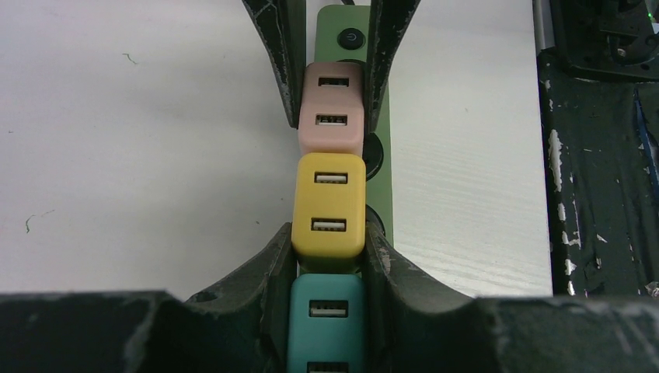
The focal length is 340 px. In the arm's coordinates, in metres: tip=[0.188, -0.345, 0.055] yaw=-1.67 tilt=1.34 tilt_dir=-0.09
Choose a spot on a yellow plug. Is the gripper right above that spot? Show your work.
Yellow plug: pixel (329, 203)
Going straight down, the gripper lands at: (330, 229)
Offset right in the picture ≈ 0.001 m
Offset up in the picture ≈ -0.003 m
Picture right, in the arm's axes = (cos(yaw), sin(yaw)) = (cos(-1.67), sin(-1.67)) = (-0.099, -0.995)
Picture up, in the arm's axes = (-sin(yaw), cos(yaw)) = (0.995, -0.099)
Move = offset right × picture right + offset up × picture up = 0.001 × (-0.099, -0.995) + (-0.003) × (0.995, -0.099) = (-0.003, -0.001) m
Goal = tip + move = (0.188, -0.345) + (-0.003, -0.001) = (0.185, -0.346) m
Length of the move = √((-0.003)² + (-0.001)²) = 0.003 m
Lined up (within 0.02 m)? 0.003 < 0.02, so yes
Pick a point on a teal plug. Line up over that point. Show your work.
Teal plug: pixel (326, 322)
Going straight down, the gripper lands at: (330, 229)
Offset right in the picture ≈ 0.000 m
Offset up in the picture ≈ -0.041 m
Picture right, in the arm's axes = (cos(yaw), sin(yaw)) = (cos(-1.67), sin(-1.67)) = (-0.099, -0.995)
Picture up, in the arm's axes = (-sin(yaw), cos(yaw)) = (0.995, -0.099)
Move = offset right × picture right + offset up × picture up = 0.000 × (-0.099, -0.995) + (-0.041) × (0.995, -0.099) = (-0.041, 0.004) m
Goal = tip + move = (0.188, -0.345) + (-0.041, 0.004) = (0.147, -0.341) m
Length of the move = √((-0.041)² + 0.004²) = 0.041 m
Lined up already (within 0.02 m)? 0.041 ≥ 0.02, so no
